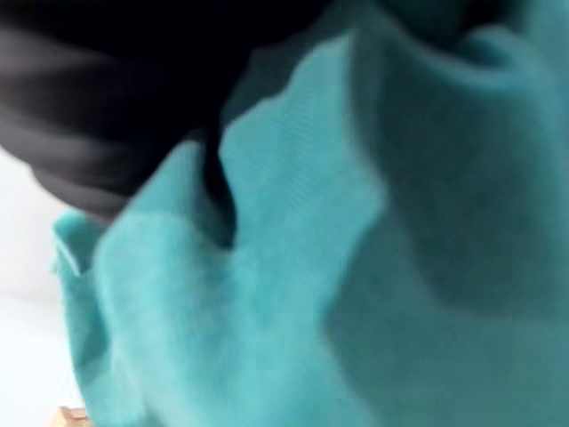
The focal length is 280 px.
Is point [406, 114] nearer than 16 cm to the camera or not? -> Yes.
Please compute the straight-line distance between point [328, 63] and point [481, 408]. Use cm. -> Approximately 8.2 cm.
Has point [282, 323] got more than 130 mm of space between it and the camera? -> No.
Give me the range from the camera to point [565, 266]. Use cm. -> Approximately 6.0 cm.
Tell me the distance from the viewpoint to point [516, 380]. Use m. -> Approximately 0.058 m.
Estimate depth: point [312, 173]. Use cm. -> Approximately 6.5 cm.
